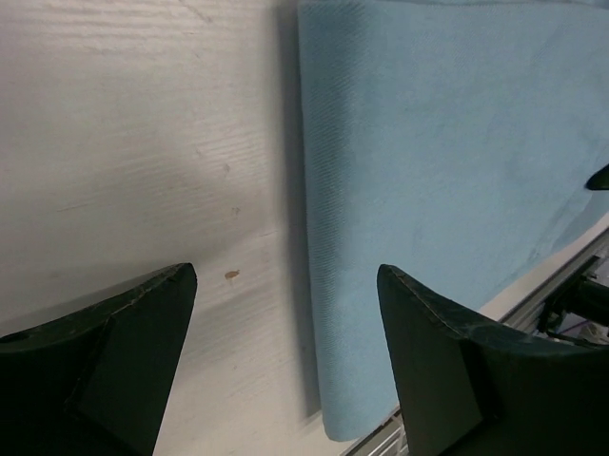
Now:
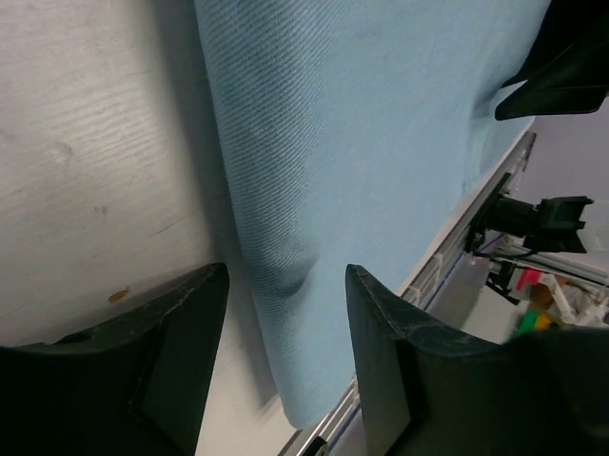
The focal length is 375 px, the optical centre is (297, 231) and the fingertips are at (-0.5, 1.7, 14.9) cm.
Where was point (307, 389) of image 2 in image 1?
[350, 399]
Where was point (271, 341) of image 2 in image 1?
[320, 349]
